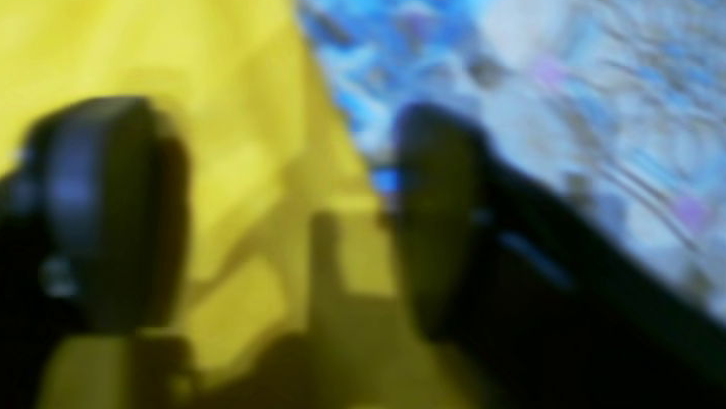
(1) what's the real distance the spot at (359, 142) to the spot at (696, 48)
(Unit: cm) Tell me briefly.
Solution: About 8.8 centimetres apart.
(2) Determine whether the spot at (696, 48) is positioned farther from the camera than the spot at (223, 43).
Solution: yes
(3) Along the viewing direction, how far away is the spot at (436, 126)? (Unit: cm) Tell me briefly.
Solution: About 9.7 centimetres from the camera.
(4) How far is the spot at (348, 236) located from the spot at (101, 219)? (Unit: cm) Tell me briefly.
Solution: I get 5.9 centimetres.
